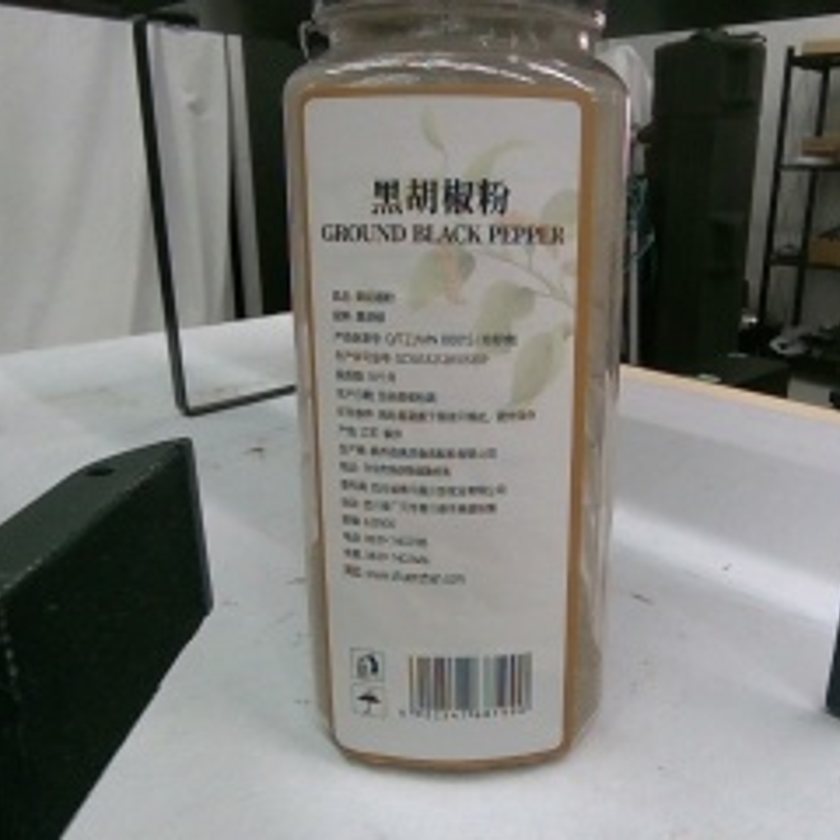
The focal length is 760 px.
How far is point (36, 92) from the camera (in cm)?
162.1
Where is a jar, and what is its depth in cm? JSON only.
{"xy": [456, 106], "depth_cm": 14.0}
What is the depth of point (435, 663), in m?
0.167
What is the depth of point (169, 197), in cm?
178.4
